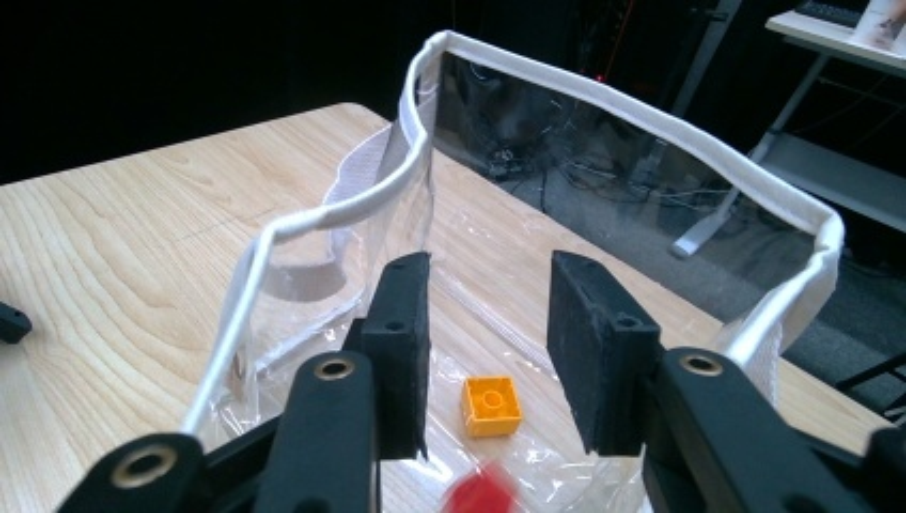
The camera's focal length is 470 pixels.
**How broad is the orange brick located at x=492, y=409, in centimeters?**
3.6 cm

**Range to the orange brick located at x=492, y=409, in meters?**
0.288 m

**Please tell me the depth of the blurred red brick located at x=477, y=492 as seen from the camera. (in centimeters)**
26.5 cm

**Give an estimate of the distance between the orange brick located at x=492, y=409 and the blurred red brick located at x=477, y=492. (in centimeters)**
4.8 cm

